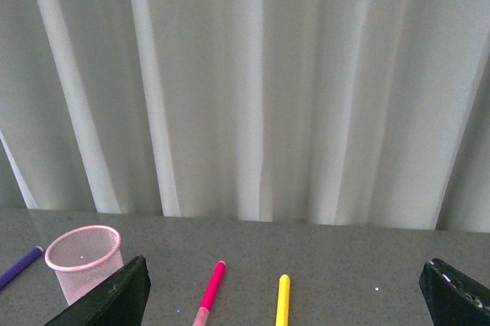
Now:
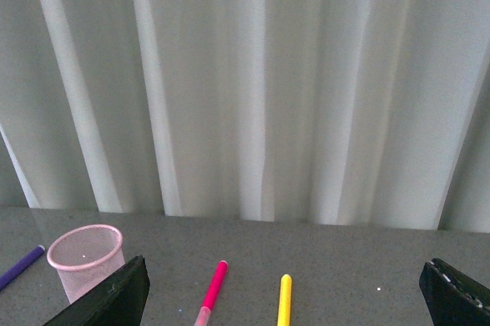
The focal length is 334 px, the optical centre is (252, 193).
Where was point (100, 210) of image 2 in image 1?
[98, 211]
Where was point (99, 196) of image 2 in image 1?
[97, 197]
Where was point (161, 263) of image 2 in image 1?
[159, 263]
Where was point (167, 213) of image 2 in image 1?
[165, 214]
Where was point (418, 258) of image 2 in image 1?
[416, 258]
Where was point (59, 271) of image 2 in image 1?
[57, 272]
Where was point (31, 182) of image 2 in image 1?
[29, 183]
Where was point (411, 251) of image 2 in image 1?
[410, 251]
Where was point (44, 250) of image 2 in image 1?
[42, 251]
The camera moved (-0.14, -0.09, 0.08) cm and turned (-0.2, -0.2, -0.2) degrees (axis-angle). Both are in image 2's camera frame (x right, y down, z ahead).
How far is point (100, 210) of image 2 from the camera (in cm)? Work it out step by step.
Same point in image 1: (98, 211)
Lens distortion: small
Without the rotation = (98, 211) rotated by (0.2, 0.2, 0.2) degrees = (99, 209)
Disparity in x = 99 - 100 = -1 px, too small to triangulate
Depth ≈ 69.4 cm
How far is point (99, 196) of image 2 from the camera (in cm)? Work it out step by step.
Same point in image 1: (97, 197)
Lens distortion: small
Without the rotation = (97, 197) rotated by (0.2, 0.2, 0.2) degrees = (98, 195)
Disparity in x = 98 - 99 = -1 px, too small to triangulate
Depth ≈ 67.5 cm
